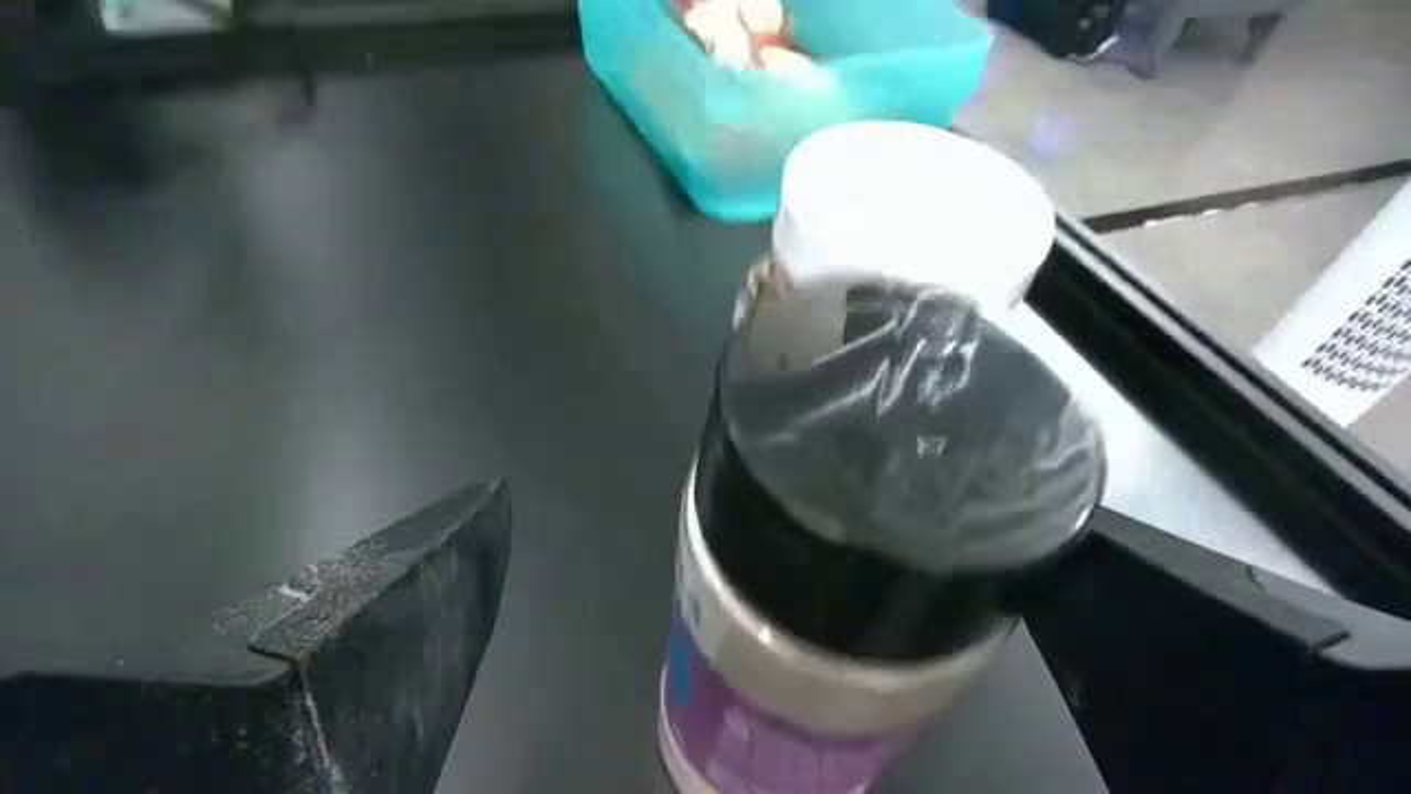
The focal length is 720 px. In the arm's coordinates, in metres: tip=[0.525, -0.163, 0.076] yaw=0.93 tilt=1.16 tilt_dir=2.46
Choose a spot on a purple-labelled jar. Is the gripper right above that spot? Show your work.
Purple-labelled jar: pixel (885, 576)
Going straight down, the gripper lands at: (771, 512)
Gap right in the picture ~ 0.005 m
Gap up in the picture ~ -0.029 m
Picture right, in the arm's axes = (cos(yaw), sin(yaw)) = (cos(0.93), sin(0.93)) = (0.598, 0.802)
Picture up, in the arm's axes = (-sin(yaw), cos(yaw)) = (-0.802, 0.598)
Move = gap right * picture right + gap up * picture up = 0.005 * (0.598, 0.802) + (-0.029) * (-0.802, 0.598) = (0.026, -0.013) m
New position = tip + move = (0.525, -0.163) + (0.026, -0.013) = (0.551, -0.176) m
Length of the move = sqrt(0.026**2 + (-0.013)**2) = 0.029 m
Lined up (within 0.02 m)? 0.029 >= 0.02, so no
